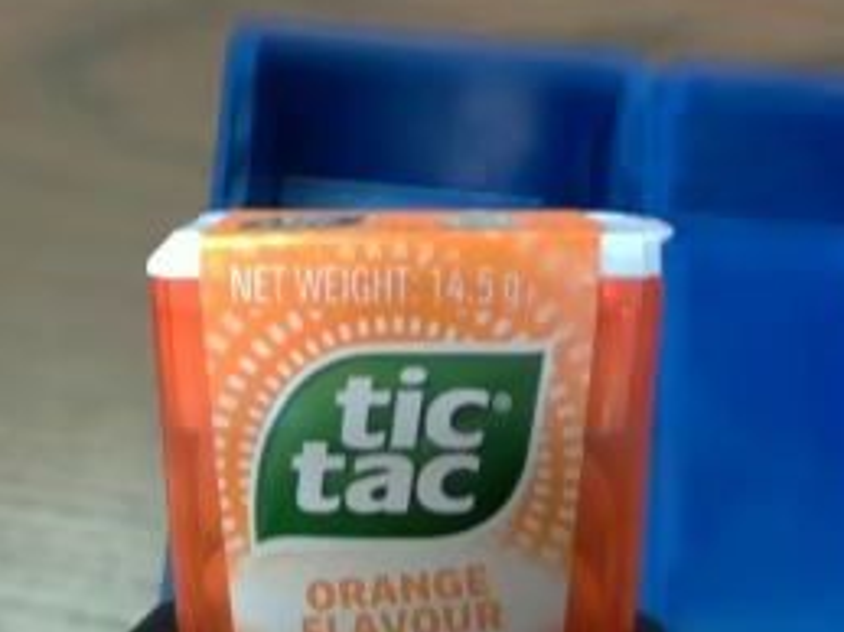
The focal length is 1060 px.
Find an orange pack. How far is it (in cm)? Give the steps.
Location: (402, 353)
Endpoints: (174, 540), (640, 540)
Size in pixels = 640 - 174 = 466 px
Physical size ≈ 3.4 cm
Distance = focal length * physical size / size in pixels = 1060 * 3.4 / 466 = 7.7 cm
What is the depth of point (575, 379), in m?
0.07
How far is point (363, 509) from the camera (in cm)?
7.5
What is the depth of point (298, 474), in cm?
7.5
